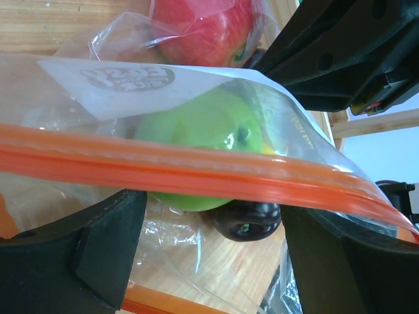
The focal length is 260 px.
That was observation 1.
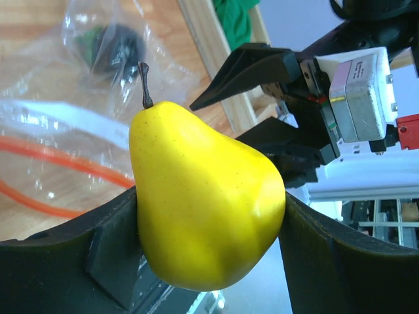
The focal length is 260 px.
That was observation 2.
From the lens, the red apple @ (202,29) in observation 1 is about 16.4 centimeters away.
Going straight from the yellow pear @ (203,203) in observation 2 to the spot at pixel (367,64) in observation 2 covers 13.2 centimeters.
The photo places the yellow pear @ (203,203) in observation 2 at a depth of 10.0 centimeters.
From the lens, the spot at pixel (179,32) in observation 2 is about 44.4 centimeters away.
